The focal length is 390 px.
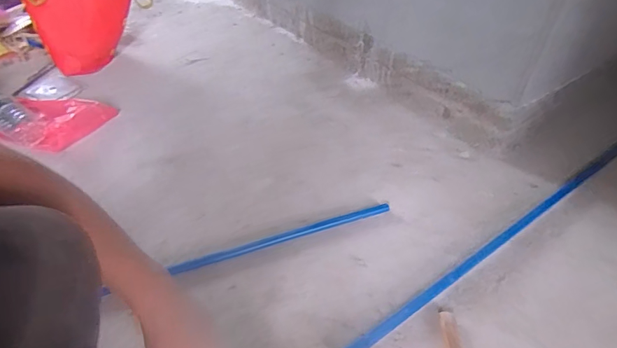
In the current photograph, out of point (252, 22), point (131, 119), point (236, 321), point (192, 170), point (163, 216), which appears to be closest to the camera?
point (236, 321)

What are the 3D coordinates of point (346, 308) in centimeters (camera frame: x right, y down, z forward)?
(7.1, 25.2, 75.8)

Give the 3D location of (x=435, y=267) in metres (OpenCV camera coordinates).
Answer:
(0.260, 0.190, 0.829)

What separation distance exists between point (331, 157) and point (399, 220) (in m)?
0.26

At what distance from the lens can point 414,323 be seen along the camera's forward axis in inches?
28.62

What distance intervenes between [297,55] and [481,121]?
729mm

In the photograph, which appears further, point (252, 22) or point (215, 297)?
point (252, 22)

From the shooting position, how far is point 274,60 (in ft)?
4.80

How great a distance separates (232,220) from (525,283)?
0.62 m

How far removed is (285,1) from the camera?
5.332 ft

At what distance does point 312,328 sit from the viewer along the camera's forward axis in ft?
2.39

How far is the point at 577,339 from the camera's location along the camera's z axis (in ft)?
2.39

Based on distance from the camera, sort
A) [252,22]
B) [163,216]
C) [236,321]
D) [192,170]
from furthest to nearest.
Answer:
[252,22] → [192,170] → [163,216] → [236,321]

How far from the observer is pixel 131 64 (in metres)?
1.44

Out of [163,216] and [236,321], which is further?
[163,216]

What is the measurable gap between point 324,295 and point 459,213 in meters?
0.38

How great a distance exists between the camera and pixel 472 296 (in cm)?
78.1

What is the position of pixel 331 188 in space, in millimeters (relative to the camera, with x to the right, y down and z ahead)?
(56, 35, 976)

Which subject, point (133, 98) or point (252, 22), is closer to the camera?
point (133, 98)

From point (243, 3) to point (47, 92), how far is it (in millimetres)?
1016

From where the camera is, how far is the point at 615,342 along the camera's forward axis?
28.27 inches

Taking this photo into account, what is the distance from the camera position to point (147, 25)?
173.4cm

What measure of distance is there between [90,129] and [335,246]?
766mm
